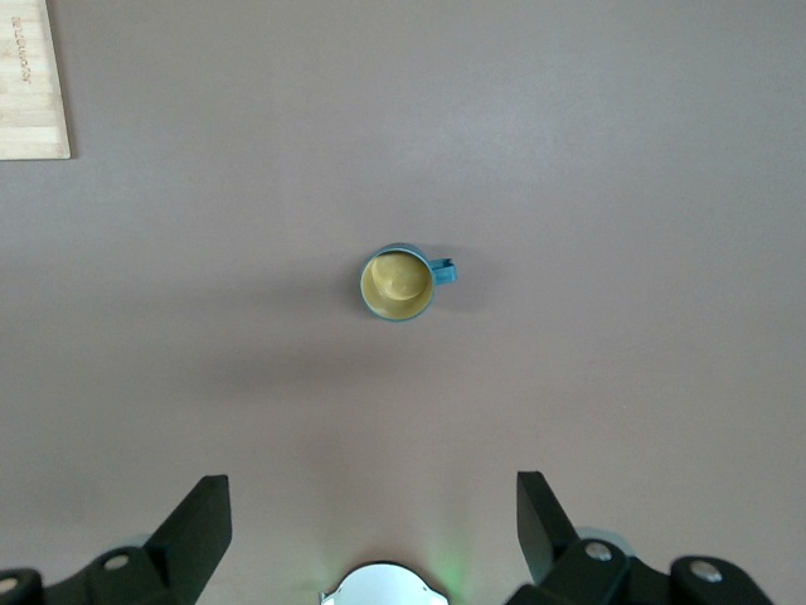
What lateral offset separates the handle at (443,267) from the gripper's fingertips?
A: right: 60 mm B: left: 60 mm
A
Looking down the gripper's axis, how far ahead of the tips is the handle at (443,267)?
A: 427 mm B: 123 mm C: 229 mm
A
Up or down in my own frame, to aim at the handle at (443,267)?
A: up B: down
A
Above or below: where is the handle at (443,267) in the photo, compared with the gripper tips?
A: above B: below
A
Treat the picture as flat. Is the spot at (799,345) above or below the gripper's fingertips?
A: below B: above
B
